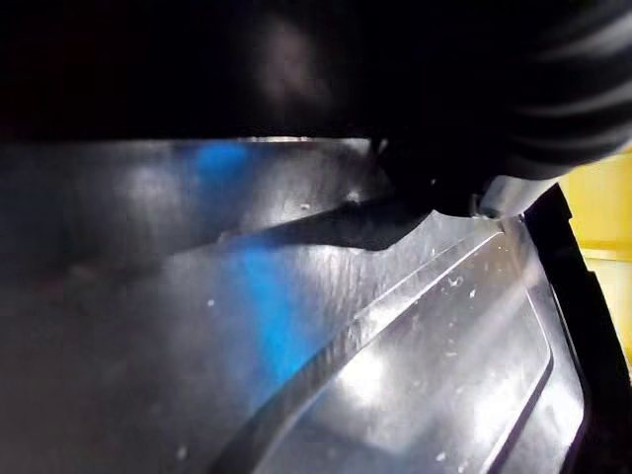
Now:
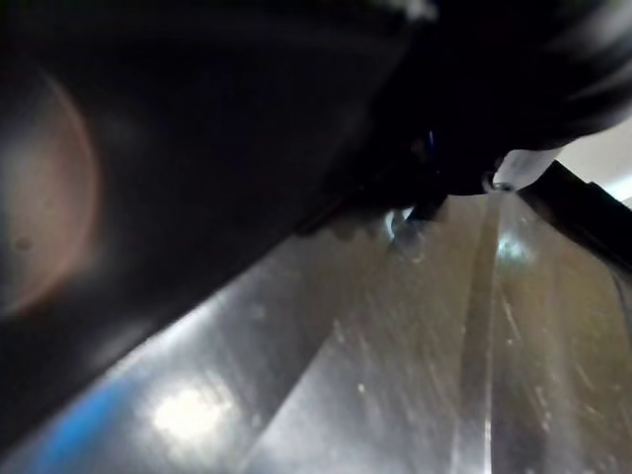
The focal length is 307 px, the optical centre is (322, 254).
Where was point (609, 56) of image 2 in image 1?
on the gripper
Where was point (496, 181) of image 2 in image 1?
on the gripper
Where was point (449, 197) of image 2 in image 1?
on the gripper
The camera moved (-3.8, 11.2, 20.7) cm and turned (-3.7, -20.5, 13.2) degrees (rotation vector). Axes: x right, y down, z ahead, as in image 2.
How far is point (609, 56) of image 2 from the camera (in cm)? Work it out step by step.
In image 1: it moves with the camera, so can't triangulate
Depth ≈ 7.4 cm
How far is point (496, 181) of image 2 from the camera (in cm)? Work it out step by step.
In image 1: it moves with the camera, so can't triangulate
Depth ≈ 11.9 cm
